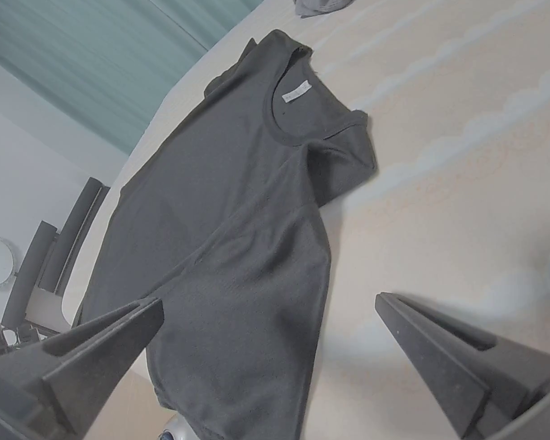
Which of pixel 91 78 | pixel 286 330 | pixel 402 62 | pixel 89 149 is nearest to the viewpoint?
pixel 286 330

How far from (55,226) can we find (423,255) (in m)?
2.580

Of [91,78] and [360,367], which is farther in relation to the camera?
[91,78]

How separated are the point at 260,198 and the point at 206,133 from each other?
220 mm

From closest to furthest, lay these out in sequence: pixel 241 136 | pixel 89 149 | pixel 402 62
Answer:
pixel 402 62, pixel 241 136, pixel 89 149

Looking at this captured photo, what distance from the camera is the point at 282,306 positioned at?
0.417ft

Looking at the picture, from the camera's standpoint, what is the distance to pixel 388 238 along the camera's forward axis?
0.360 ft

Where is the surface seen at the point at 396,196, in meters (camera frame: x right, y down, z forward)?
(0.064, -0.011, 0.115)

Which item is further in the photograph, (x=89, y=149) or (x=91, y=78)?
(x=89, y=149)

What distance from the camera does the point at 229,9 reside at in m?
1.115

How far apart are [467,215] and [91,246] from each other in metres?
0.878

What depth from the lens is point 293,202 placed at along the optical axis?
0.144 metres

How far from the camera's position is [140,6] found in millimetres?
1027

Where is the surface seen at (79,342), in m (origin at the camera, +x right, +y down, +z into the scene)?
(-0.058, 0.039, 0.054)

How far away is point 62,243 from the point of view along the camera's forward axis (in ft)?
5.268

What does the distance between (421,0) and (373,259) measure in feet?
0.860

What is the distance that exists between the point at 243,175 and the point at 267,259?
0.320ft

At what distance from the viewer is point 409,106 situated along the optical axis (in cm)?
12.8

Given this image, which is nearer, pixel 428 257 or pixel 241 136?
pixel 428 257

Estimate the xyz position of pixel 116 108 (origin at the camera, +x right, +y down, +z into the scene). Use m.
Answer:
(-1.534, -1.029, 1.790)

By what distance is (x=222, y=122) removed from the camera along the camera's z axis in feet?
0.995

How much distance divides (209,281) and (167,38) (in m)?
1.866

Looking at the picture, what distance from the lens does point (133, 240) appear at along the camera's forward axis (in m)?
0.351
